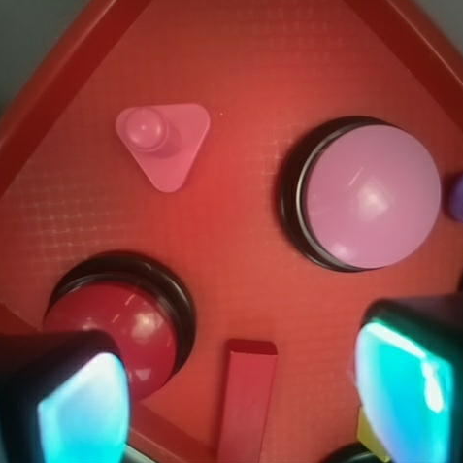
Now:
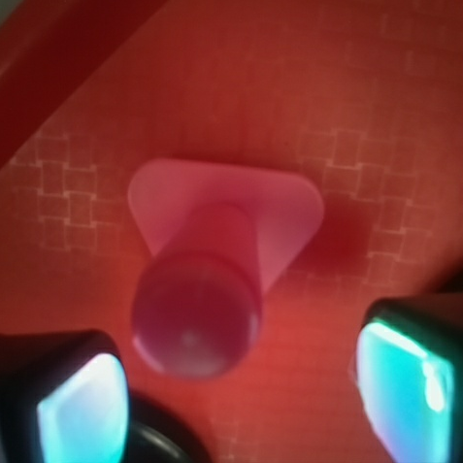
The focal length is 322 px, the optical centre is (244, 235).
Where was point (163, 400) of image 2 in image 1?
[151, 249]
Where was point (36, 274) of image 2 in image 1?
[69, 183]
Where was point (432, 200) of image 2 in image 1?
[270, 106]
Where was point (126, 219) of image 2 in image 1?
[115, 143]
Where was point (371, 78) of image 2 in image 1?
[224, 52]
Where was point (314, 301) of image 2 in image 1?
[222, 171]
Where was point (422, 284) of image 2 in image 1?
[278, 152]
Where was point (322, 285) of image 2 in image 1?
[224, 162]
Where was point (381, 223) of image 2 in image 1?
[247, 123]
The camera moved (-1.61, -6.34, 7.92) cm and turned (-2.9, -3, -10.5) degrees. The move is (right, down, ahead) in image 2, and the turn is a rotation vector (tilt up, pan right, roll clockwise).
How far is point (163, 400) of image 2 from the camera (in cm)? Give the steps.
Match in image 1: (151, 249)
Lens distortion: small
With the camera's turn undone = (151, 249) rotated by (2.9, 3, 10.5) degrees = (169, 217)
Parallax in y = 217 − 400 = -183 px
Pixels from centre = 217 − 235 = -18 px
Depth = (focal length × move down − pixels from centre × move ahead) ÷ parallax = (322 × (-6.34) − (-18) × 7.92) ÷ (-183) = (-2041.48 − (-142.56)) ÷ (-183) = -1898.92 ÷ (-183) = 10.4 cm
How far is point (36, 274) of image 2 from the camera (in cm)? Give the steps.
Match in image 1: (69, 183)
Lens distortion: too large to triangulate
Depth by eye ≈ 9.2 cm
